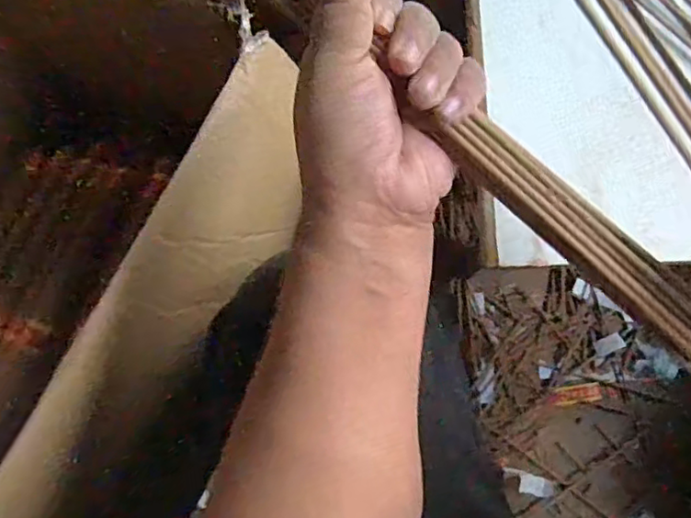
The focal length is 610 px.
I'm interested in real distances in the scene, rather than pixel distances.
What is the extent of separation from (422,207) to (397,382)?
0.08 m

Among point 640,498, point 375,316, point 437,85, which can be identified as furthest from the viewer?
point 640,498

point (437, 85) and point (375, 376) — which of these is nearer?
point (437, 85)

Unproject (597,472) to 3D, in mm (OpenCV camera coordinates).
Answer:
(297, 250, 708)

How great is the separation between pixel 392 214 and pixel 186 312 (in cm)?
21.4

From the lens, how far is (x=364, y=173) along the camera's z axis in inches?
9.50

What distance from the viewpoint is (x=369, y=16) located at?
23.4 centimetres

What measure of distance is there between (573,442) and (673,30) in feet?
1.70

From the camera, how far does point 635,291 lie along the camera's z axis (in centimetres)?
23.5

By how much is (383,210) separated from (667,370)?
624 mm

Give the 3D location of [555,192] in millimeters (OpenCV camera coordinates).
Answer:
(86, -27, 239)

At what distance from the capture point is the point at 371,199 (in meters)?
0.24

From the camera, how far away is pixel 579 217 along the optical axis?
0.24 m

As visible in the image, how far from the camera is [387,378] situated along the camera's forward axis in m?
0.26

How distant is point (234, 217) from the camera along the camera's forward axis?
1.398 feet

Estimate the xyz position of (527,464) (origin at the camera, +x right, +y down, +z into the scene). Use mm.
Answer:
(215, 238, 715)

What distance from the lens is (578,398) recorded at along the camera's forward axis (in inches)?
28.91

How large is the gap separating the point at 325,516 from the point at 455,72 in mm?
183

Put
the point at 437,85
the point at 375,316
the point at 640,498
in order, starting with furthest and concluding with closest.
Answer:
the point at 640,498 > the point at 375,316 > the point at 437,85

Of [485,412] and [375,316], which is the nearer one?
[375,316]

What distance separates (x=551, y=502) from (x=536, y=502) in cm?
1.8

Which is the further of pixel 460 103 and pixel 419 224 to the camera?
pixel 419 224

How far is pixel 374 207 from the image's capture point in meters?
0.24
